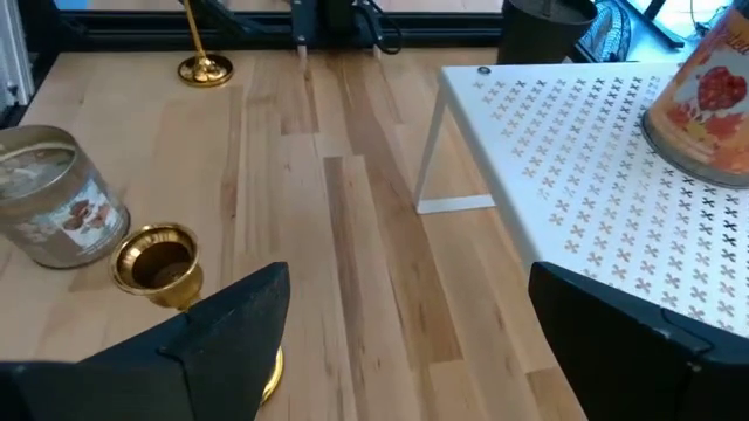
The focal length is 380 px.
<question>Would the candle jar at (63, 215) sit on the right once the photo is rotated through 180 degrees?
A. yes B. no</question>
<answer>A</answer>
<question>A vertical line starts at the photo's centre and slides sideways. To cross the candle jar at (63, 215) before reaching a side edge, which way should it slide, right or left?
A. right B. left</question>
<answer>B</answer>
